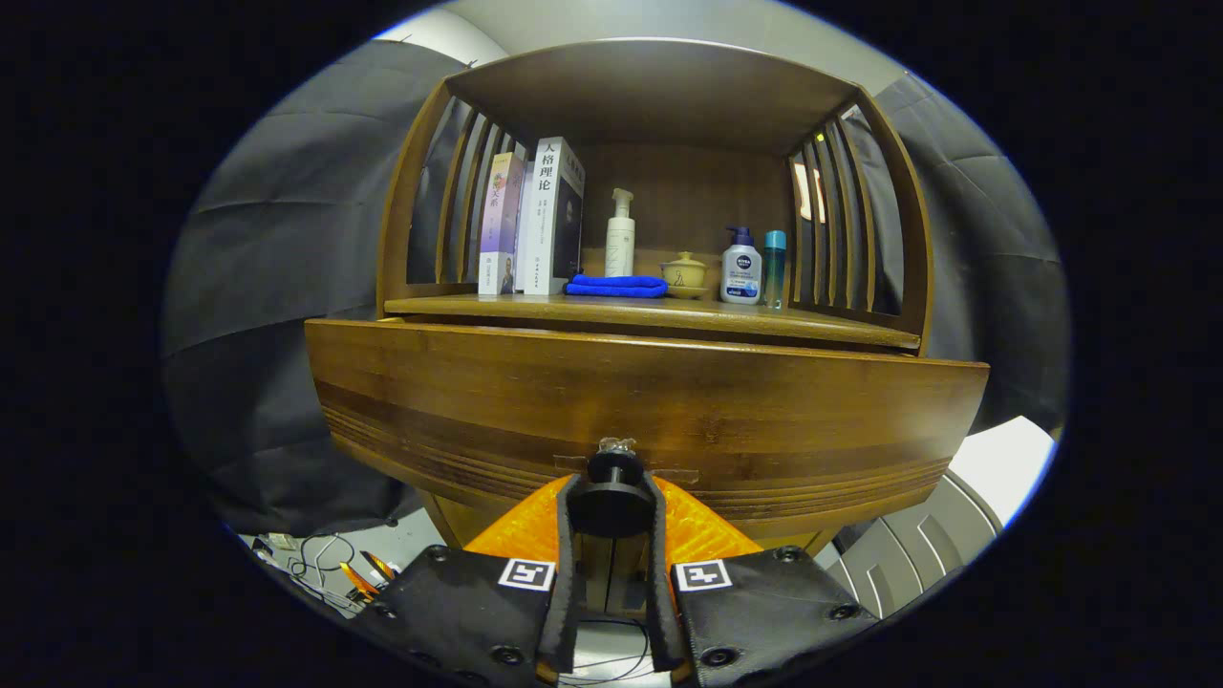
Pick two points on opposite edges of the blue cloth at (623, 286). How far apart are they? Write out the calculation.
Actual size ≈ 13.1 cm
Endpoints: (567, 285), (666, 287)
Apparent size = √((666 - 567)² + (287 - 285)²) = 99 px
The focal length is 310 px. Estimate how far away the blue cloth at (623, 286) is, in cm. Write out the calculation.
Depth = focal length × actual size / apparent size = 310 × 13.1 / 99 = 41.0 cm
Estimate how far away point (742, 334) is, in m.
0.23
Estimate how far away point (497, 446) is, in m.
0.17
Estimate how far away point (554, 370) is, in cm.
15.2
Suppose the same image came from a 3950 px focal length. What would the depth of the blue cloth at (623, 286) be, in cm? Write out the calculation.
Depth = focal length × actual size / apparent size = 3950 × 13.1 / 99 = 522.7 cm
